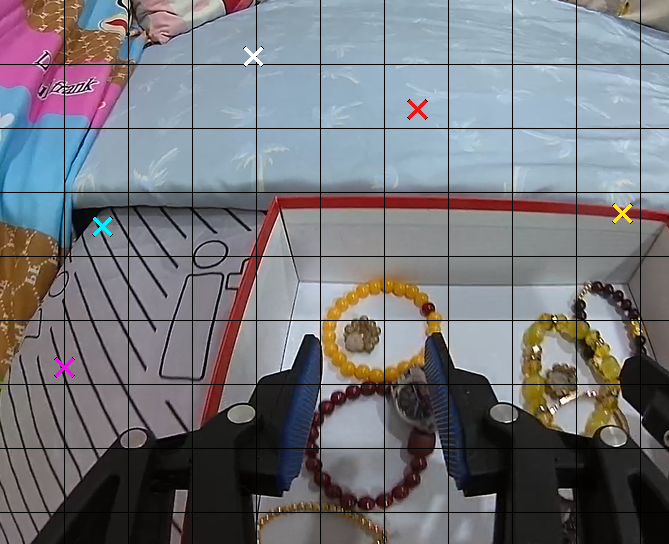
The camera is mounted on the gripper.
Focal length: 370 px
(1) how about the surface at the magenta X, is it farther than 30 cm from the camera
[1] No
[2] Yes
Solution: [1]
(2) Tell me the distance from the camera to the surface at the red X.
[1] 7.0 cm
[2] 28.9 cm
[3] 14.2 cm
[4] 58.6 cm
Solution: [2]
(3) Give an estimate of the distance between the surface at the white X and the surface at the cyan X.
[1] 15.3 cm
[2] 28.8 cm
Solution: [2]
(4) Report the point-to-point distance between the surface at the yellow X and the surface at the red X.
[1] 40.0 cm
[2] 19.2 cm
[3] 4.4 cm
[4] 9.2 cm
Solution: [2]
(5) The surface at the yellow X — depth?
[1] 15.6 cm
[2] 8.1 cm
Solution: [1]
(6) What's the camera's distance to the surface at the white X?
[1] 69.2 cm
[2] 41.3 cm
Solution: [2]
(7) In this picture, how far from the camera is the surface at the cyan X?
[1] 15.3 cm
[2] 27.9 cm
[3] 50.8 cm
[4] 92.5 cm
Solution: [2]
